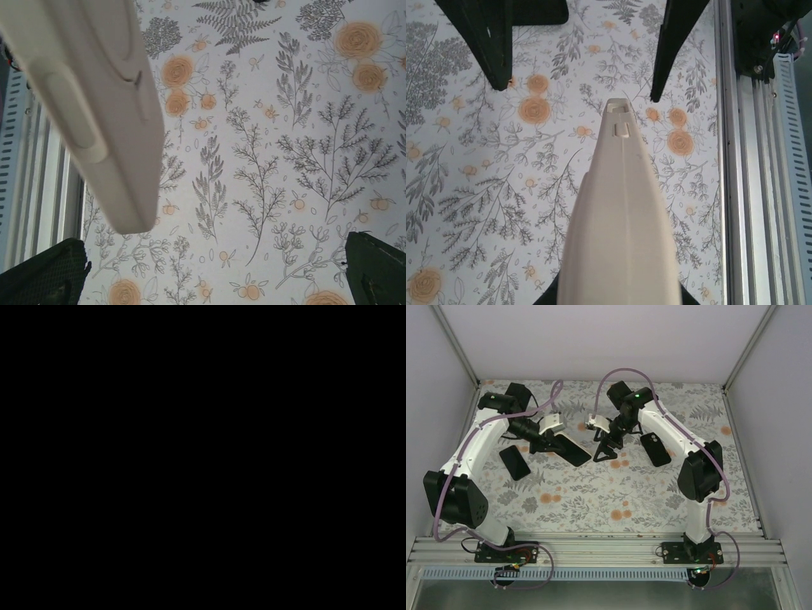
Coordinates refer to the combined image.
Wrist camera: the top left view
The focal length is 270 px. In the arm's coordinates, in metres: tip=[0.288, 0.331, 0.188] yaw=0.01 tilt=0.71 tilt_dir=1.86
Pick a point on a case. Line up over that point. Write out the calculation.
Case: pixel (88, 95)
Where the gripper would land: (263, 232)
Offset right in the image ≈ -0.016 m
Offset up in the image ≈ 0.037 m
Image right, in the arm's axes = (cos(yaw), sin(yaw)) = (cos(0.01), sin(0.01)) = (1.000, 0.010)
Image up, in the arm's axes = (-sin(yaw), cos(yaw)) = (-0.010, 1.000)
Move = offset right * image right + offset up * image up = -0.016 * (1.000, 0.010) + 0.037 * (-0.010, 1.000) = (-0.016, 0.037) m
New position = tip + move = (0.288, 0.331) + (-0.016, 0.037) = (0.272, 0.368) m
Distance to move = sqrt((-0.016)^2 + 0.037^2) = 0.040 m
Lined up already (within 0.02 m)? 0.040 >= 0.02, so no
